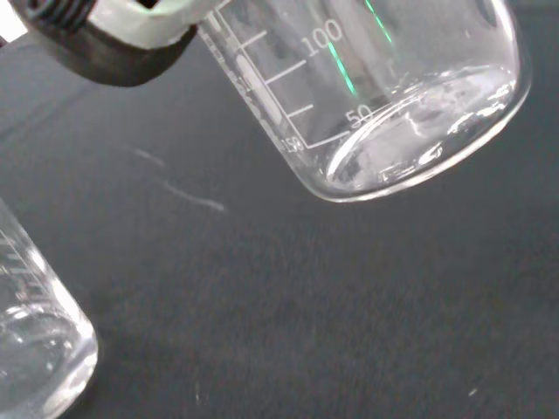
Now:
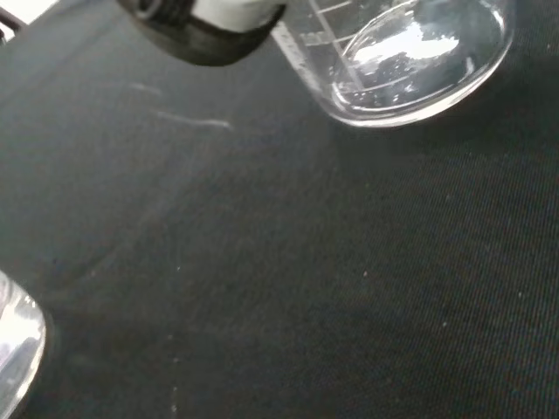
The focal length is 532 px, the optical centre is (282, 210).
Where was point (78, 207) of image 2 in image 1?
[103, 252]
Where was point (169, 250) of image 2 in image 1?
[184, 296]
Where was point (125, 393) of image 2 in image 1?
[162, 387]
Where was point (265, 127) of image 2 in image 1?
[250, 216]
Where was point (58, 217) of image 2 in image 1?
[87, 258]
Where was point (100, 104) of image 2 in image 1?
[109, 164]
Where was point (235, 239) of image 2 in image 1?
[232, 295]
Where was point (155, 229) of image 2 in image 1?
[172, 279]
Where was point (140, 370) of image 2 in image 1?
[171, 374]
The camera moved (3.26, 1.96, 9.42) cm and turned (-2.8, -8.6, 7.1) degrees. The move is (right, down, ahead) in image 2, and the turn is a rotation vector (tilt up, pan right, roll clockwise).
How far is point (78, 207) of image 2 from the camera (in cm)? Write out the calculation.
Same point in image 1: (103, 252)
Lens distortion: small
Corrected for the turn = (103, 252) rotated by (2.8, 8.6, -7.1) degrees = (193, 241)
Parallax in x = 193 − 78 = 115 px
Pixels from centre = 193 − 282 = -89 px
Depth = (focal length × move right − pixels from centre × move ahead) / parallax = (532 × 3.26 − (-89) × 9.42) / 115 = (1734.32 − (-838.38)) / 115 = 2572.7 / 115 = 22.4 cm
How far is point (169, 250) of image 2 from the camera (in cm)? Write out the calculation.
Same point in image 1: (184, 296)
Lens distortion: small
Corrected for the turn = (184, 296) rotated by (2.8, 8.6, -7.1) degrees = (275, 275)
Parallax in x = 275 − 169 = 106 px
Pixels from centre = 275 − 282 = -7 px
Depth = (focal length × move right − pixels from centre × move ahead) / parallax = (532 × 3.26 − (-7) × 9.42) / 106 = (1734.32 − (-65.94)) / 106 = 1800.26 / 106 = 17.0 cm
